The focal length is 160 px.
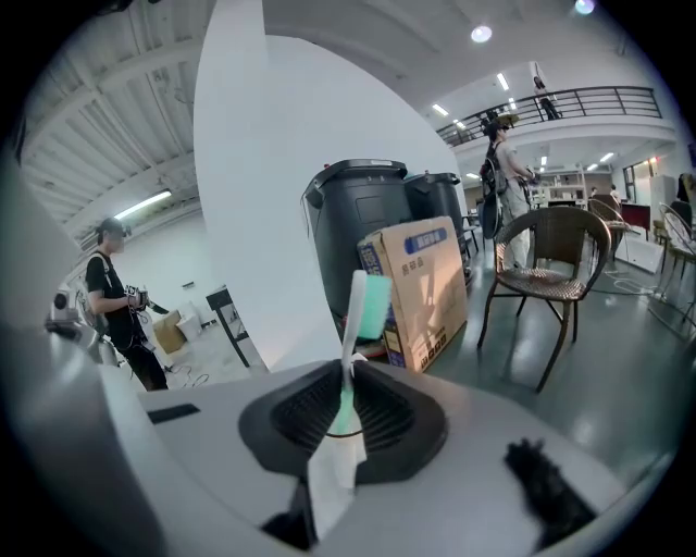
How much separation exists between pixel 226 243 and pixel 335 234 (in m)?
0.488

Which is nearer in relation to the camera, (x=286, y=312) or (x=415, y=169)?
(x=286, y=312)

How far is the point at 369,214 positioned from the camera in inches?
29.11

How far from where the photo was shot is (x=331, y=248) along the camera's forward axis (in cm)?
78.4

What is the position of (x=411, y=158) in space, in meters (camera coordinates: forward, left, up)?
(1.768, -0.797, 1.564)

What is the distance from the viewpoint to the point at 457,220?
3.965ft

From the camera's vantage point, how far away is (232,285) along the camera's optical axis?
1.140 feet

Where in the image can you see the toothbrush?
(368, 307)

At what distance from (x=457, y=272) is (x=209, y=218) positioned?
3.651 feet

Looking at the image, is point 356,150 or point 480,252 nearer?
point 356,150

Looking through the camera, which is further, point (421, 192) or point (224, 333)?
point (224, 333)

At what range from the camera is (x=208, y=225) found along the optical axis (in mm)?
304

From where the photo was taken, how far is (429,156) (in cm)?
201.6

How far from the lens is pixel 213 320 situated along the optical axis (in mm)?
2958

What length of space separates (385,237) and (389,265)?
101mm

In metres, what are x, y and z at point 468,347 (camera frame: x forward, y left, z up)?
(0.761, -0.659, -0.381)

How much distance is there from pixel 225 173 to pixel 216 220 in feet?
0.395

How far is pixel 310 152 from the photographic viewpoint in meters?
1.080
